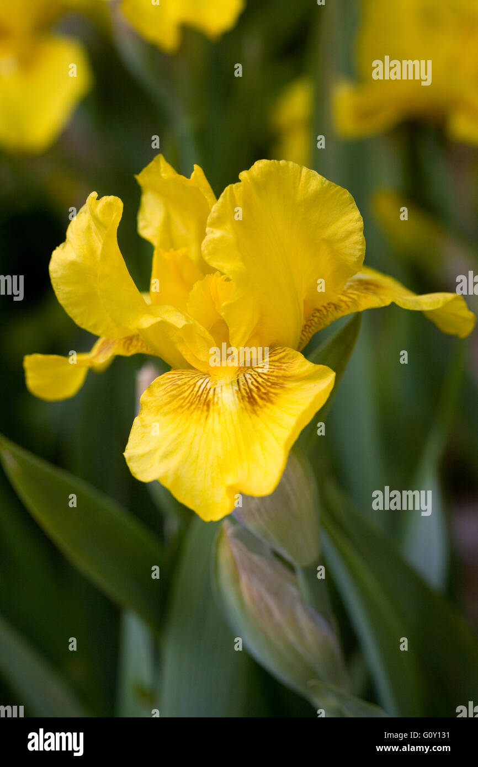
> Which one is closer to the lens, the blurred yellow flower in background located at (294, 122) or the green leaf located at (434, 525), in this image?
green leaf
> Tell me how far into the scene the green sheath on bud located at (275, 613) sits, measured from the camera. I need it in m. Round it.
0.20
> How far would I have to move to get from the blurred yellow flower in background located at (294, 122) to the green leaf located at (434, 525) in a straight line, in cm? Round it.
15
